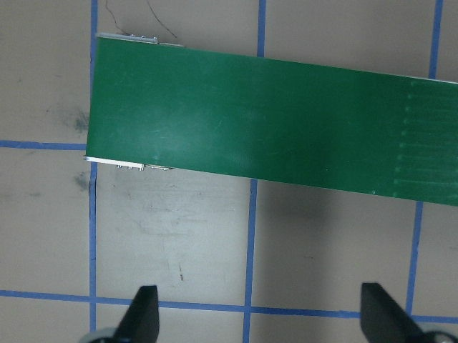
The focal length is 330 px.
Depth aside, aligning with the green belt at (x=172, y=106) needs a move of 86 millimetres left and 113 millimetres up.
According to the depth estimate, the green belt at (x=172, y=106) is 415 millimetres from the camera.
